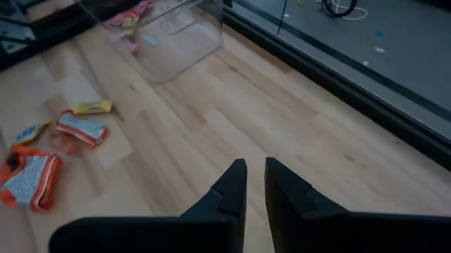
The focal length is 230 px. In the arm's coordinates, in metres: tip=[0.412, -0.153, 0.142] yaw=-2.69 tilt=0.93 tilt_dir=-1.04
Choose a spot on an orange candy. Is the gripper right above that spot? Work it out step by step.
Orange candy: pixel (29, 178)
Spot straight below the gripper: (254, 224)
Gap right in the image ≈ -0.251 m
Gap up in the image ≈ 0.046 m
Image right, in the arm's axes = (cos(yaw), sin(yaw)) = (cos(-2.69), sin(-2.69)) = (-0.900, -0.436)
Image up, in the arm's axes = (-sin(yaw), cos(yaw)) = (0.436, -0.900)
Move = gap right × image right + gap up × image up = -0.251 × (-0.900, -0.436) + 0.046 × (0.436, -0.900) = (0.246, 0.068) m
New position = tip + move = (0.412, -0.153) + (0.246, 0.068) = (0.658, -0.085) m
Length of the move = √(0.246² + 0.068²) = 0.255 m
Lined up (within 0.02 m)? 0.255 ≥ 0.02, so no
